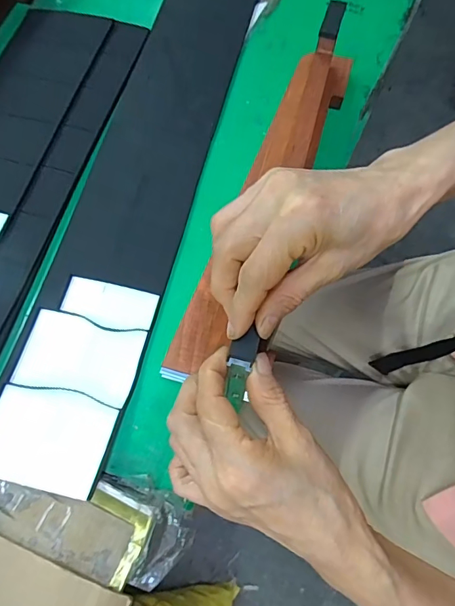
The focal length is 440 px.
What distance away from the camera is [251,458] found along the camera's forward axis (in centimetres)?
20.7

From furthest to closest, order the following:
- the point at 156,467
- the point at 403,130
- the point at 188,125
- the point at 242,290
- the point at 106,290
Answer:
the point at 403,130 → the point at 188,125 → the point at 106,290 → the point at 156,467 → the point at 242,290

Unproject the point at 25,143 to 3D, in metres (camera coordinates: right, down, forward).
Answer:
(-0.183, -0.143, 0.400)

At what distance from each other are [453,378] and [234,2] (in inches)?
17.96

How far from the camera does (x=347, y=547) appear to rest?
0.689 ft

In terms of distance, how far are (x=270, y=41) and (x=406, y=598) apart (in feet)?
1.633

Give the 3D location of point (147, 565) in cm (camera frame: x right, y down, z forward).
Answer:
(-5.3, 17.3, 28.3)

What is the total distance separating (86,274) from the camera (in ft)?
1.191

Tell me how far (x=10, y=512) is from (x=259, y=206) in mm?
263

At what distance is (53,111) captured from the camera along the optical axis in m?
0.416

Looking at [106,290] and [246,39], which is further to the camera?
[246,39]

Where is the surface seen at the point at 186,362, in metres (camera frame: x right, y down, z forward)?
(-0.030, 0.044, 0.323)

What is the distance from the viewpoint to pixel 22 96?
1.378ft

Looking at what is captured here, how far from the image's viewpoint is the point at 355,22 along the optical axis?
0.489 meters

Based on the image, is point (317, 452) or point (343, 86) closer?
point (317, 452)

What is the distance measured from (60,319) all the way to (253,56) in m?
0.334

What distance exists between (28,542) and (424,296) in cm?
43.0

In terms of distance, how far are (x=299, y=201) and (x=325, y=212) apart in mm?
13

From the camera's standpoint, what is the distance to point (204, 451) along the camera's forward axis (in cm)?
22.6

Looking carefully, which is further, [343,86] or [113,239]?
[343,86]

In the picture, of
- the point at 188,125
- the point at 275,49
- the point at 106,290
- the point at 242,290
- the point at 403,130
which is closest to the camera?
the point at 242,290

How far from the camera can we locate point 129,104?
0.428 m

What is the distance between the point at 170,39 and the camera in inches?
18.14
